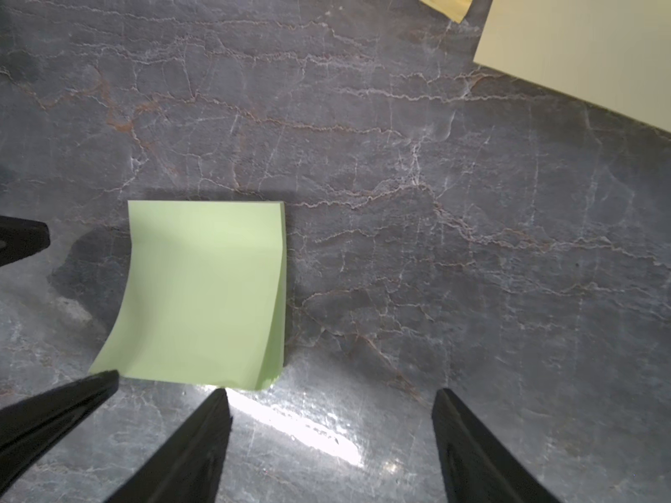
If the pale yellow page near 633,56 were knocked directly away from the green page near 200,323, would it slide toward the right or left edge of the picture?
Right
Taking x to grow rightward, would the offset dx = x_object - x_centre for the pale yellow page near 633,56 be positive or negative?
Positive
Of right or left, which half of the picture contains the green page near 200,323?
Left
